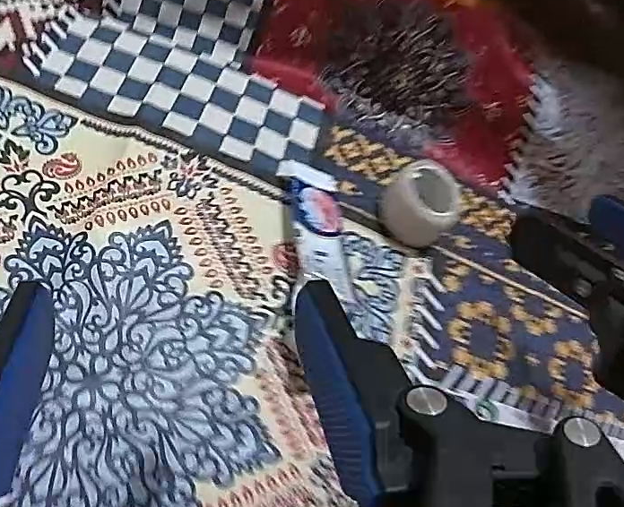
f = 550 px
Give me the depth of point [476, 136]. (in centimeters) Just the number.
37.7
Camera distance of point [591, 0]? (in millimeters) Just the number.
314
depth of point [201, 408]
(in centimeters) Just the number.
19.6
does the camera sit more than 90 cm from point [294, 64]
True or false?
false
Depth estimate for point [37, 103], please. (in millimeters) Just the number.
226
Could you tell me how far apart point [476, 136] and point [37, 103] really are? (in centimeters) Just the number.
29.0
